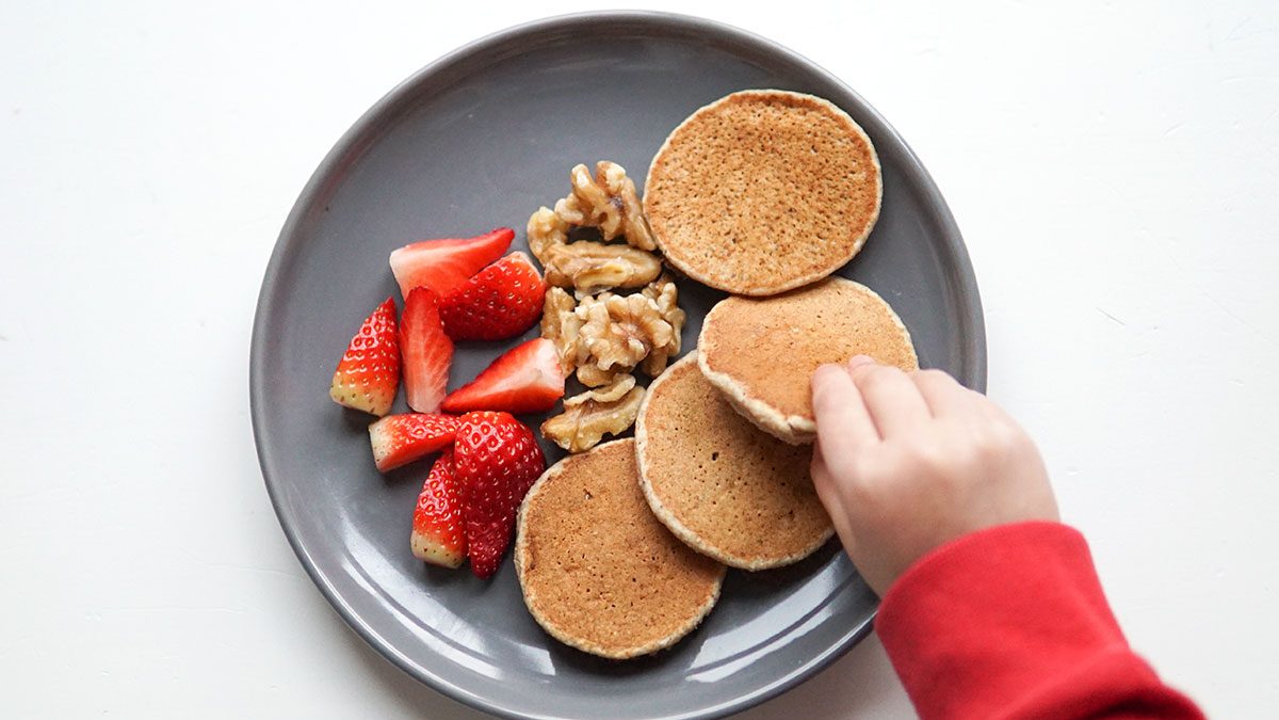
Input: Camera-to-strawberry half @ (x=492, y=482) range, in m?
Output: Close to 0.39 m.
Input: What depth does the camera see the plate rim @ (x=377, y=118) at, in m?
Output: It's about 0.41 m away.
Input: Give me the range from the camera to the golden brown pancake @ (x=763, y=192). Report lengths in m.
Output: Its depth is about 0.40 m.
